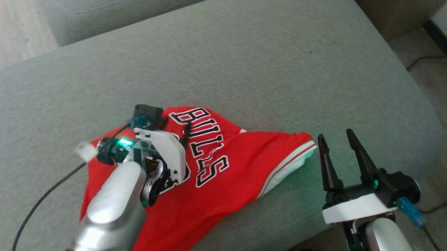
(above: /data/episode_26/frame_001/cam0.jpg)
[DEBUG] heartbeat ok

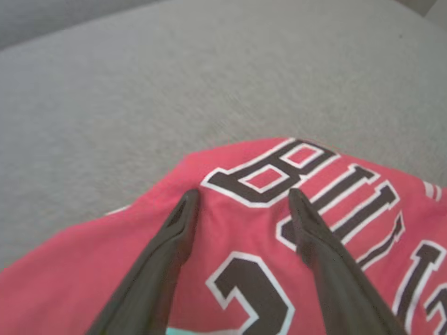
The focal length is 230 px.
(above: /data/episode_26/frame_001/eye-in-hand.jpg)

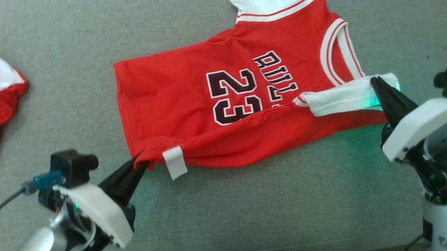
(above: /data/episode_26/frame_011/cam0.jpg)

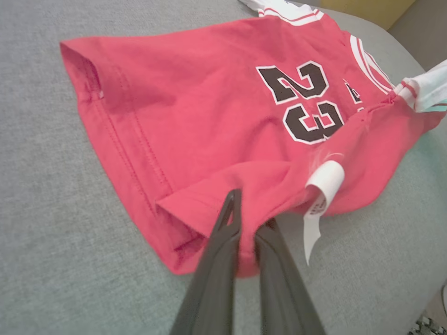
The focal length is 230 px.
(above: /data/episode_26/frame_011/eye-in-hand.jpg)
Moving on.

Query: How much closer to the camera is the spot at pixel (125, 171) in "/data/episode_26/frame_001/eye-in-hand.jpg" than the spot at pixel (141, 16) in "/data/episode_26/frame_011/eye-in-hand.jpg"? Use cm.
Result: 10.2 cm.
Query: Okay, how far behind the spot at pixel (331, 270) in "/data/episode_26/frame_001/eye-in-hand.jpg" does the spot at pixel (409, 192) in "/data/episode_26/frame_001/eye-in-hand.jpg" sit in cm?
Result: 5.1 cm.
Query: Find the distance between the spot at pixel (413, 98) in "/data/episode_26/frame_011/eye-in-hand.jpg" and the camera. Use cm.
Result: 23.1 cm.
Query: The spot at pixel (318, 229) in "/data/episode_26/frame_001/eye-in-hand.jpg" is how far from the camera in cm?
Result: 7.8 cm.
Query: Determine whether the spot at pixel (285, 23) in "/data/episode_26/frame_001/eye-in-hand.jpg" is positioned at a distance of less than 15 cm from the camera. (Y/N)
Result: N.
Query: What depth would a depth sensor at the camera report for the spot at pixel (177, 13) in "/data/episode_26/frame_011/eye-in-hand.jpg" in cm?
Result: 26.0 cm.
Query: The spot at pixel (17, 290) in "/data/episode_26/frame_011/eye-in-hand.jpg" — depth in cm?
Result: 11.6 cm.
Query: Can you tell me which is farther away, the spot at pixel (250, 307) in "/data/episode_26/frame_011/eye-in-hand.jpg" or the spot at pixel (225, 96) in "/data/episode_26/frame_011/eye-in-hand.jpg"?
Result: The spot at pixel (225, 96) in "/data/episode_26/frame_011/eye-in-hand.jpg".
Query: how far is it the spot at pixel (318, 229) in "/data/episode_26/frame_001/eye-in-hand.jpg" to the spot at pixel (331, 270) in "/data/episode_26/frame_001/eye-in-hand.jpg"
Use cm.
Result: 1.7 cm.
